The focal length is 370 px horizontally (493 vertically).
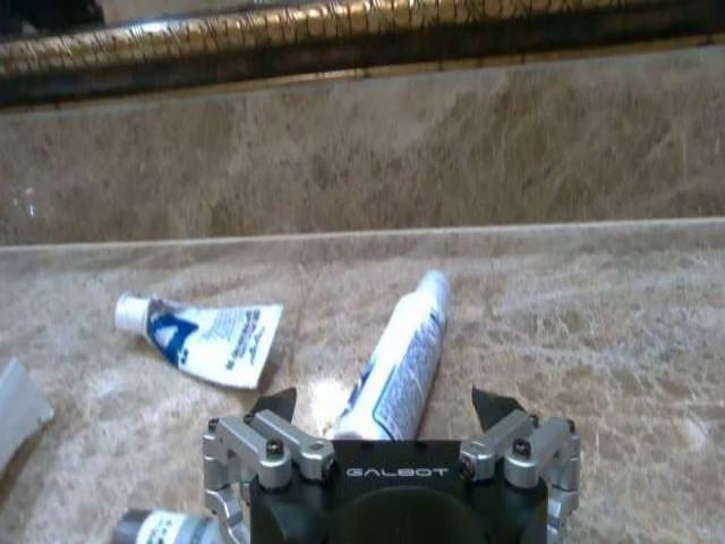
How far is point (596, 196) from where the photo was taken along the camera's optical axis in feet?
1.240

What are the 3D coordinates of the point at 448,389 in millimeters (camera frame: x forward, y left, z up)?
(250, -56, -55)

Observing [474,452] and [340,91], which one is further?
[340,91]

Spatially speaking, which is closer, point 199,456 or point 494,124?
point 199,456

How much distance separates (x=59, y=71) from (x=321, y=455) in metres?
0.454

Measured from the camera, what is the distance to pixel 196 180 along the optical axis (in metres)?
0.422

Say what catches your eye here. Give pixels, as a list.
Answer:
- grey cap [130, 528]

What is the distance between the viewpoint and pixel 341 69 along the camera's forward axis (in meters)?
0.363

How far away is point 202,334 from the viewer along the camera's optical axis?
0.961 feet

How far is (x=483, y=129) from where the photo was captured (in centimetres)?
36.7

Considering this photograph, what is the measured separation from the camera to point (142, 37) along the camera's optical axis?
358 mm

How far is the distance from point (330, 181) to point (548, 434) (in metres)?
0.316

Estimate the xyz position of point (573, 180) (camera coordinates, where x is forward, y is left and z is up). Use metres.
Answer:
(0.375, -0.212, 0.077)

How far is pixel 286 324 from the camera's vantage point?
317mm

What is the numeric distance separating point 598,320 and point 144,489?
0.328 meters

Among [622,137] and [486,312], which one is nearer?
[486,312]

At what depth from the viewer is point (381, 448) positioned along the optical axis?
0.135m

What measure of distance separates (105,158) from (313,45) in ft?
0.884
